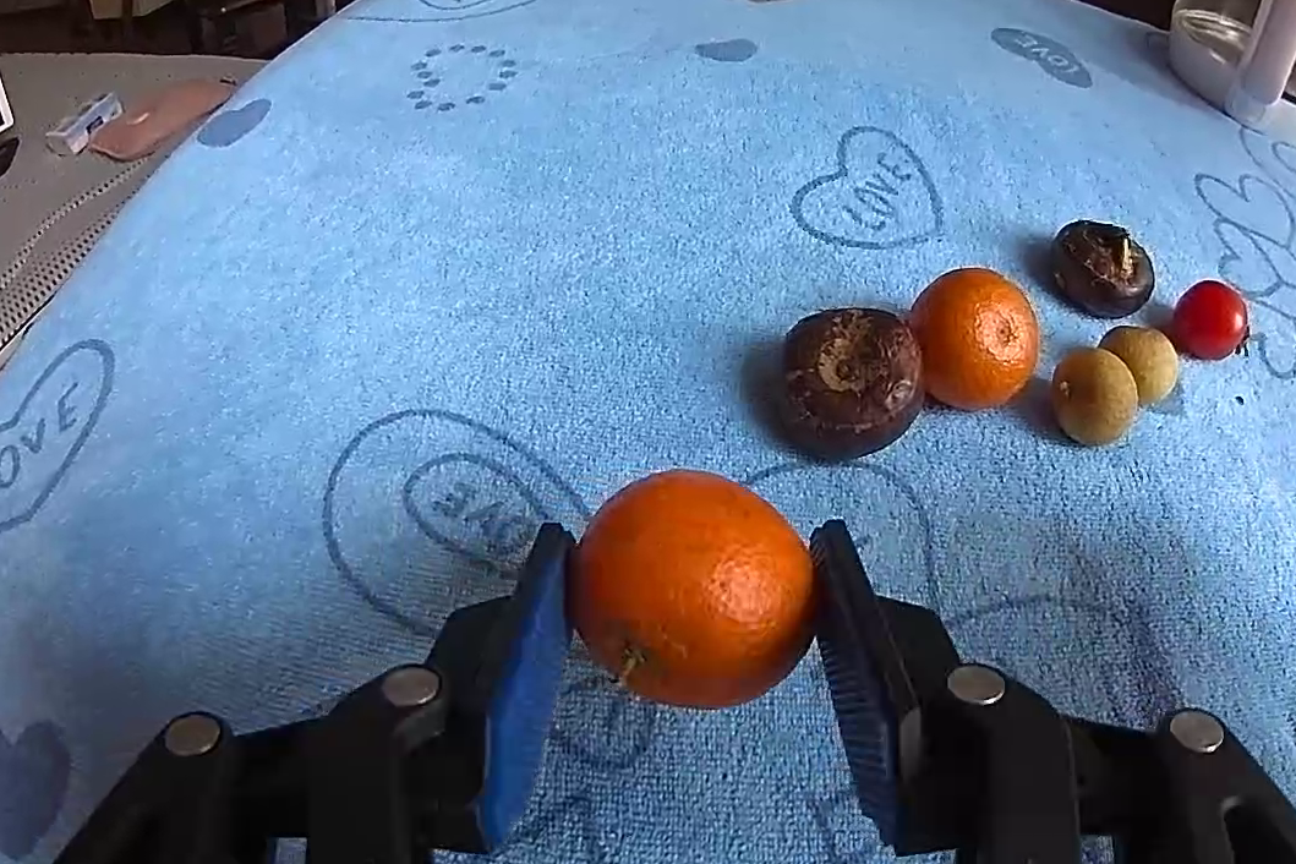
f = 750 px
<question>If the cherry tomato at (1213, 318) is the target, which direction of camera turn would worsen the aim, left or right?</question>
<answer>left</answer>
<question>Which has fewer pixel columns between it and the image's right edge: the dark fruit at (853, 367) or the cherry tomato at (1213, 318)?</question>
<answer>the cherry tomato</answer>
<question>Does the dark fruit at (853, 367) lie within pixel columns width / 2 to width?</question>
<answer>yes</answer>
